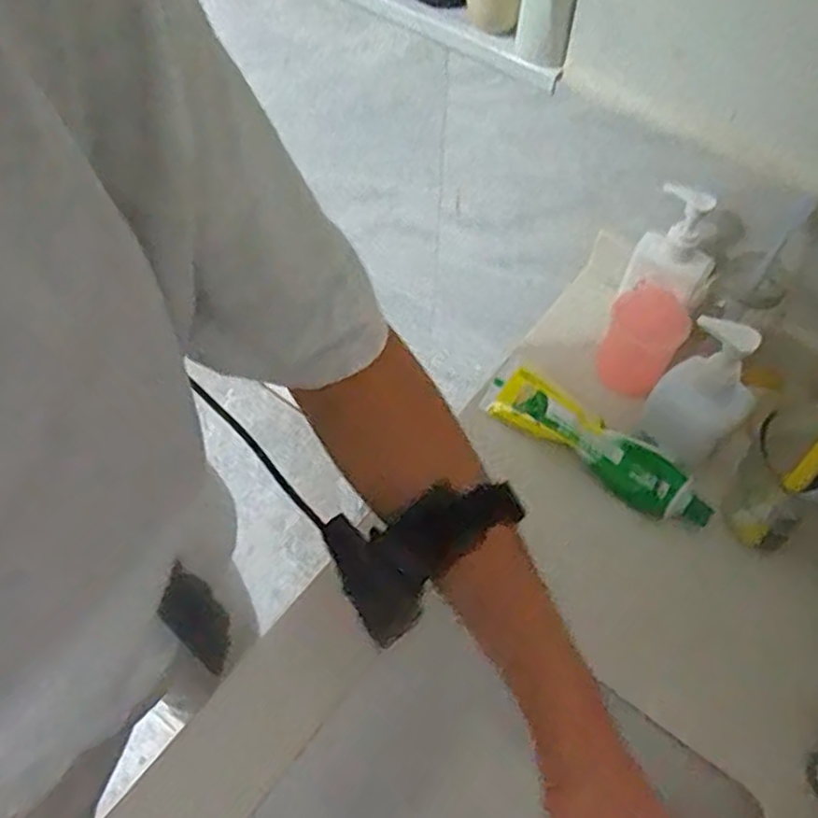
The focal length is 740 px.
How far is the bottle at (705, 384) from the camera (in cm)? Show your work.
Edge pixels: (750, 326), (667, 458)
Actual size ≈ 11.6 cm
Size in pixels = √((750 - 667)² + (458 - 326)²) = 156 px
Distance = focal length × actual size / size in pixels = 740 × 11.6 / 156 = 55.0 cm
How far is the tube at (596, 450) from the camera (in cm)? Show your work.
Edge pixels: (492, 379), (708, 521)
Actual size ≈ 21.1 cm
Size in pixels = √((708 - 492)² + (521 - 379)²) = 258 px
Distance = focal length × actual size / size in pixels = 740 × 21.1 / 258 = 60.5 cm
